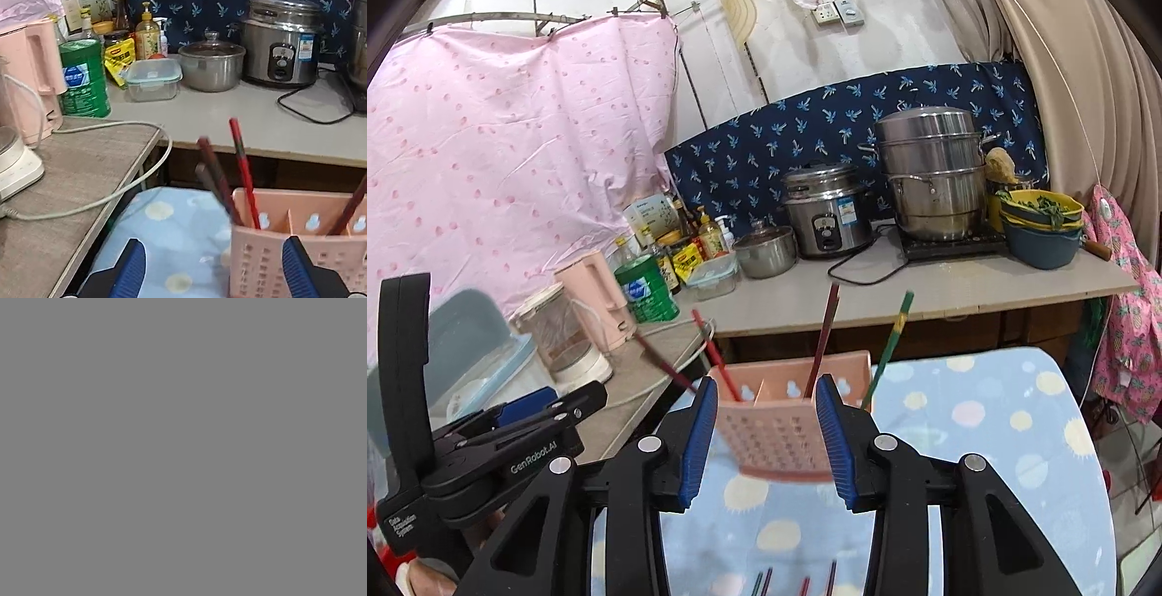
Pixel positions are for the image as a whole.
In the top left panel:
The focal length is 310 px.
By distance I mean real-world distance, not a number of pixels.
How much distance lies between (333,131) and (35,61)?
65.7 centimetres

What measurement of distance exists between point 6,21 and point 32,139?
1.056ft

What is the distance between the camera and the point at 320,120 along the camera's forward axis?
681mm

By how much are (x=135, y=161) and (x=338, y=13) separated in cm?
90.0

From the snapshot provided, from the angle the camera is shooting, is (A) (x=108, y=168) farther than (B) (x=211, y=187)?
Yes

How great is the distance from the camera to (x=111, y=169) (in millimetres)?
506

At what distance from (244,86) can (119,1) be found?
516 mm

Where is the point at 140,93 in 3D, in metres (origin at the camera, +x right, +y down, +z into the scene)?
(-0.113, -0.145, 0.784)

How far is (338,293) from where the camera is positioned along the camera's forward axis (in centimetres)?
7.2

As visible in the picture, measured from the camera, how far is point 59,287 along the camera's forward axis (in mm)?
313

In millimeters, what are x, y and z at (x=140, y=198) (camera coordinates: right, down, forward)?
(-78, 88, 542)

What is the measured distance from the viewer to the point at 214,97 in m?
0.812

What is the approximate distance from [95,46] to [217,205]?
44.6 centimetres

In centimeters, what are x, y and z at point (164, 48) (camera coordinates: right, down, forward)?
(-7.3, -35.6, 104.0)

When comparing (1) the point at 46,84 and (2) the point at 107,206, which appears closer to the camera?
(2) the point at 107,206

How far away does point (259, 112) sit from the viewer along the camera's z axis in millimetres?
723

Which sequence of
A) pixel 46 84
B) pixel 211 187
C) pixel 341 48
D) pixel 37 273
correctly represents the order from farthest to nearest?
pixel 341 48
pixel 46 84
pixel 37 273
pixel 211 187

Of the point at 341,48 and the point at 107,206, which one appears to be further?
the point at 341,48

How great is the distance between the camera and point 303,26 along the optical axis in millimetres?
739

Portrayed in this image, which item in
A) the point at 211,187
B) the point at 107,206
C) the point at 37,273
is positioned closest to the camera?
the point at 211,187

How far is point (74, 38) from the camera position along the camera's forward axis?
34.96 inches

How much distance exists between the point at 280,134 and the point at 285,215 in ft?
1.117

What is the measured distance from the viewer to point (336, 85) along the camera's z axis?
2.902ft
